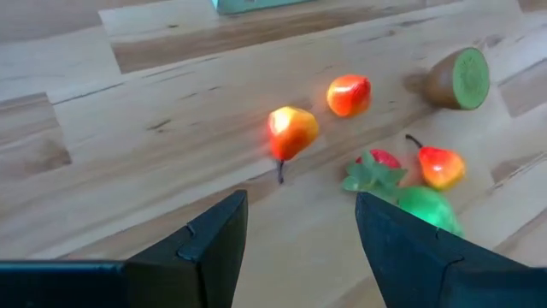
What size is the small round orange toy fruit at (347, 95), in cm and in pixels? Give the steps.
Real span ≈ 2.9 cm
Opposite edges: (327, 95), (370, 95)
Apparent span = 370 − 327 = 43 px
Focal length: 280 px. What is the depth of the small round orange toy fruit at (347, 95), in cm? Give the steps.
Depth = focal length × real span / apparent span = 280 × 2.9 / 43 = 18.9 cm
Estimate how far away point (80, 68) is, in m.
0.159
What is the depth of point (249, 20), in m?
0.200
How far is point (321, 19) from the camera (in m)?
0.221
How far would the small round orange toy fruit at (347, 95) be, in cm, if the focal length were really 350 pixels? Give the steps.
Depth = focal length × real span / apparent span = 350 × 2.9 / 43 = 23.6 cm
